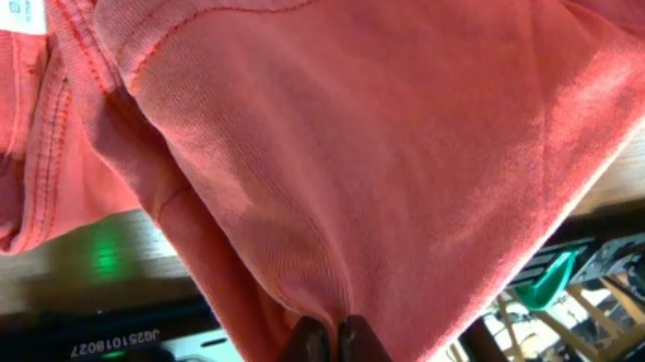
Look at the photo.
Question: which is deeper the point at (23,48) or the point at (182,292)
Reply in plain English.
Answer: The farther one is the point at (182,292).

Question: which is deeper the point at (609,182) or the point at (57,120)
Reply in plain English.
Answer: The farther one is the point at (609,182).

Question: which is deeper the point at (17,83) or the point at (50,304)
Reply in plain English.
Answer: The farther one is the point at (50,304).

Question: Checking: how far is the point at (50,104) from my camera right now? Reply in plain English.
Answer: Looks like 17 cm.

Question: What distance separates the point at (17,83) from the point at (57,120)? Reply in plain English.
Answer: The distance is about 2 cm.

